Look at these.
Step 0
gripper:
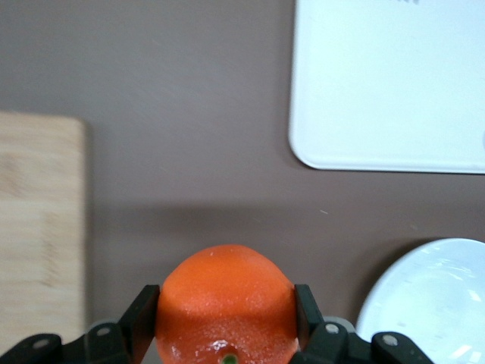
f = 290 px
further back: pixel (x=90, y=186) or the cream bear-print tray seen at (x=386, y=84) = cream bear-print tray seen at (x=386, y=84)
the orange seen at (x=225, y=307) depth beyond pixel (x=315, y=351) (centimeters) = 4
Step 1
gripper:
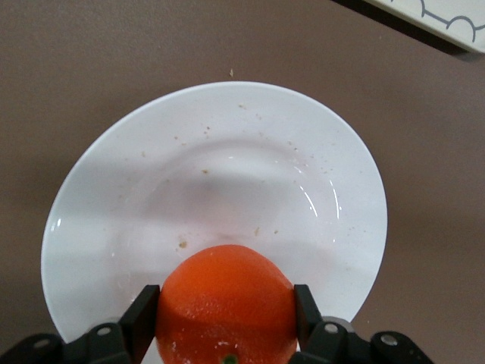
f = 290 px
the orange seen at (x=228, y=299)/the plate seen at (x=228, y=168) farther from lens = plate
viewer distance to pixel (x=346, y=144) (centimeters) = 19
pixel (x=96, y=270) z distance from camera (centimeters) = 18
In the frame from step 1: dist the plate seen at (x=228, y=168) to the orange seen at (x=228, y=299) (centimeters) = 9
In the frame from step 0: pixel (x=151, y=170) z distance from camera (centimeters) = 29
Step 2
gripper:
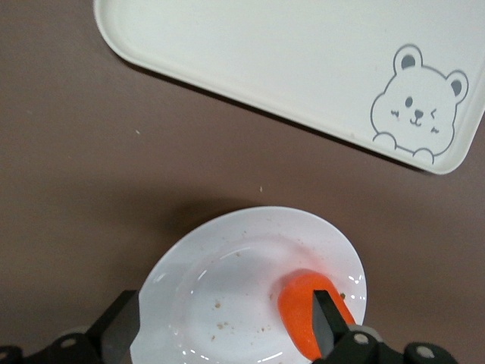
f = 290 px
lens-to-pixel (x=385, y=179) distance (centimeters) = 32
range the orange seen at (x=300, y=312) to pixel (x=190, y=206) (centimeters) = 14
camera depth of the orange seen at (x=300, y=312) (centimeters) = 27
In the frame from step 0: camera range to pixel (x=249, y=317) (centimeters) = 13
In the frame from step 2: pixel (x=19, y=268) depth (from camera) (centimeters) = 23
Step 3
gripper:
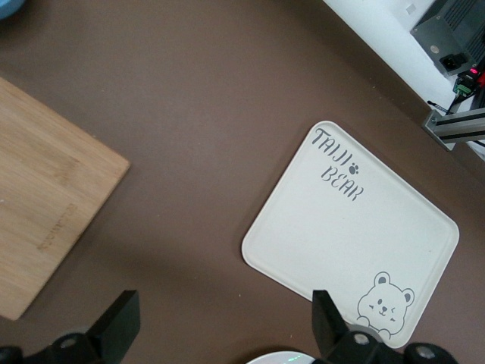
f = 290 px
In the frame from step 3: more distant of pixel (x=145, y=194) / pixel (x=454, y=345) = pixel (x=454, y=345)
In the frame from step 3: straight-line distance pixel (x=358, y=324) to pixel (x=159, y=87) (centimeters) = 51
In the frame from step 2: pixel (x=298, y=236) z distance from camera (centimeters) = 28
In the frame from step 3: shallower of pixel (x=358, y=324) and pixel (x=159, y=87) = pixel (x=159, y=87)
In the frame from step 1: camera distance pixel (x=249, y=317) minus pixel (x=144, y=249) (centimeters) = -7
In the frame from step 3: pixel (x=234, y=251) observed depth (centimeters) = 45
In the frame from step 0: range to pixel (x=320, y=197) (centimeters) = 32
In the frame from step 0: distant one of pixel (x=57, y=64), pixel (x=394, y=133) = pixel (x=394, y=133)
